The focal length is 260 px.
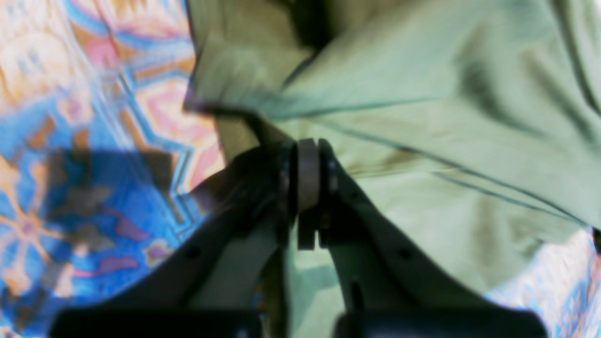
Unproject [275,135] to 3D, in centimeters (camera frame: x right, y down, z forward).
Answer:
(-1.5, -1.8, 12.6)

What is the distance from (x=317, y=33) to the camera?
128 millimetres

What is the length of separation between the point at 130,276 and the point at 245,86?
9.7 centimetres

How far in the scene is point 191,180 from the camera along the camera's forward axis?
0.385 ft

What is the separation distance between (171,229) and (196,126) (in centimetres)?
4.8

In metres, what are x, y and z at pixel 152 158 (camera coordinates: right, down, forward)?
(-0.067, -0.006, 0.111)

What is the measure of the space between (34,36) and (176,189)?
0.257 ft

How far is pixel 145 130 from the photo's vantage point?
110mm

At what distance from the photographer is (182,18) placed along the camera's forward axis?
0.378 feet

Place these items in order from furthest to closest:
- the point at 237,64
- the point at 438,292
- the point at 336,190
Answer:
the point at 237,64 > the point at 336,190 > the point at 438,292

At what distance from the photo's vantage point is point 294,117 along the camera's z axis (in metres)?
0.131

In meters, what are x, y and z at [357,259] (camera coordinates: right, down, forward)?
(0.016, 0.026, 0.077)

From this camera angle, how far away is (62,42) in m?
0.099

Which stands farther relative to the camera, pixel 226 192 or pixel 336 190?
pixel 226 192

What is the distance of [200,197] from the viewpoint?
0.119 m

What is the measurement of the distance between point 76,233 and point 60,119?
4.6cm

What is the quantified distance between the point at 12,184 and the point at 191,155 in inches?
2.50

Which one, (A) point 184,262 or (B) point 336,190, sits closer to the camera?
(A) point 184,262

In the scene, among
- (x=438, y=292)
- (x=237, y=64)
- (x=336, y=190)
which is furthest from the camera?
(x=237, y=64)

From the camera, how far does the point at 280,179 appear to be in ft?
0.307

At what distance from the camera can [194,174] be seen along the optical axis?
0.386ft

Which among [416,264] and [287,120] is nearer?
[416,264]

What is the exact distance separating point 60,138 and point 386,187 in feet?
0.527
